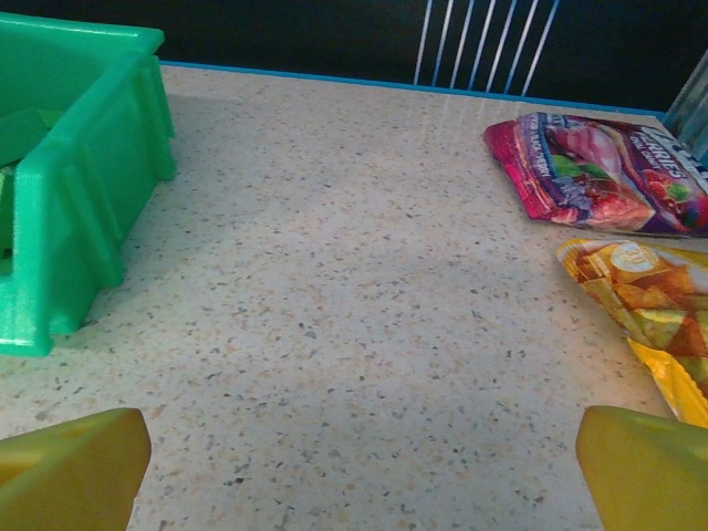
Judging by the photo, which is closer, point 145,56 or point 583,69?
point 145,56

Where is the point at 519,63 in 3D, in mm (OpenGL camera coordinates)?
(159, 200, -416)

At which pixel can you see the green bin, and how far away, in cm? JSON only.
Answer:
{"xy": [90, 166], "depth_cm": 17.0}

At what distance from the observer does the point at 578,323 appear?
0.222 meters

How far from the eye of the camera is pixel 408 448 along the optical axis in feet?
0.560

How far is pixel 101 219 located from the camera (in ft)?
0.605

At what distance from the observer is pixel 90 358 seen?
0.606ft

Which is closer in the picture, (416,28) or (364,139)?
(364,139)

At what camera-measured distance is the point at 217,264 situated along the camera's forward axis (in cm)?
22.8

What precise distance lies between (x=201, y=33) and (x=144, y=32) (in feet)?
0.666

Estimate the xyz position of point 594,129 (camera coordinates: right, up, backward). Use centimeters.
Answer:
(16.6, 9.7, -29.8)

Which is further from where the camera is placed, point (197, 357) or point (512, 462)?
point (197, 357)

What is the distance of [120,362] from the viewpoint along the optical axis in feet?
0.608

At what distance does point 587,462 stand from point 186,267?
0.648 ft

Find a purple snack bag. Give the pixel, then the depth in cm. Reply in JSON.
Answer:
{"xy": [603, 166], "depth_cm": 27.6}

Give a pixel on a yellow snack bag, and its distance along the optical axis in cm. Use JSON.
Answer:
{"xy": [642, 300], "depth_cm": 20.2}

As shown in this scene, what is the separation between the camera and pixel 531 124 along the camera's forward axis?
0.308m

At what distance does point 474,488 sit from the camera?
0.532ft

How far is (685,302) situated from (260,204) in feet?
0.745

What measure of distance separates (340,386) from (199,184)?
166 mm
